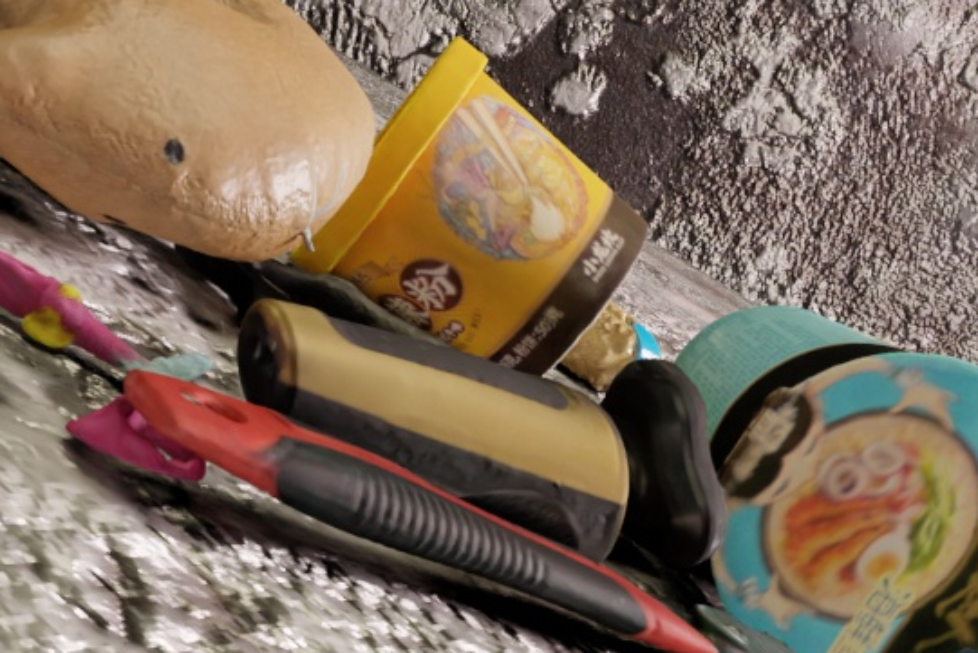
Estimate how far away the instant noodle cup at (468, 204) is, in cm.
70.7
